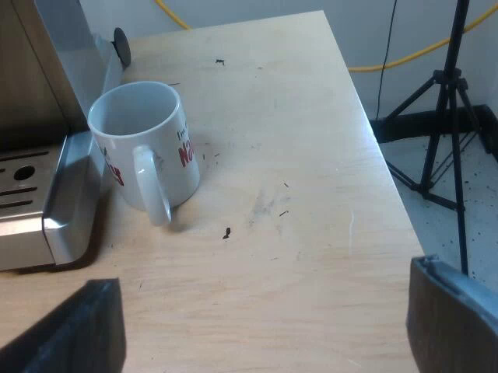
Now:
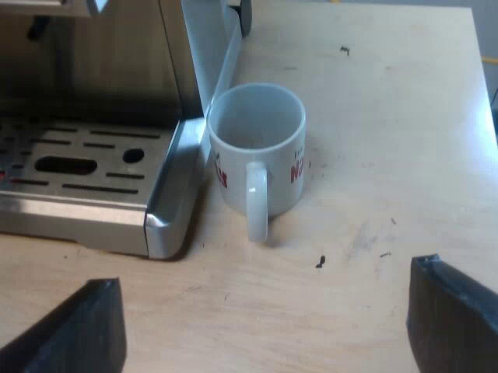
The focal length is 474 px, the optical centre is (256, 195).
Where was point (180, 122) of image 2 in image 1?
[67, 137]
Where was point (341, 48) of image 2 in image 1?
[217, 61]
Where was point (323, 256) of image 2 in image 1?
[228, 228]
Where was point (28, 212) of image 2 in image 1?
out of view
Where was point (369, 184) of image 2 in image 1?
[260, 160]
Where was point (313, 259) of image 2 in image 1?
[220, 232]
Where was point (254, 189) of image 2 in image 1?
[143, 170]
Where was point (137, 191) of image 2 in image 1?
[31, 201]
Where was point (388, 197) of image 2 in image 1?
[278, 167]
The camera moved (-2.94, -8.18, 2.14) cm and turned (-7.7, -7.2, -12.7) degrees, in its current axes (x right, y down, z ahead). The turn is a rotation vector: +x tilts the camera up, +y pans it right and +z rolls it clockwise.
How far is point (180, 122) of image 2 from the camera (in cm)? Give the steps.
Same point in image 1: (67, 137)
Lens distortion: small
With the camera's turn undone = (67, 137) rotated by (7.7, 7.2, 12.7) degrees = (152, 41)
Parallax in y = 41 - 122 = -81 px
Pixels from centre = 41 - 195 = -154 px
Depth = (focal length × move down - pixels from centre × move ahead) / parallax = (474 × (-8.18) - (-154) × 2.14) / (-81) = (-3877.32 - (-329.56)) / (-81) = -3547.76 / (-81) = 43.8 cm
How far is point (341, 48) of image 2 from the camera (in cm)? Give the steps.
Same point in image 1: (217, 61)
Lens distortion: small
With the camera's turn undone = (217, 61) rotated by (7.7, 7.2, 12.7) degrees = (315, -10)
Parallax in y = -10 - 48 = -58 px
Pixels from centre = -10 - 195 = -205 px
Depth = (focal length × move down - pixels from centre × move ahead) / parallax = (474 × (-8.18) - (-205) × 2.14) / (-58) = (-3877.32 - (-438.7)) / (-58) = -3438.62 / (-58) = 59.3 cm
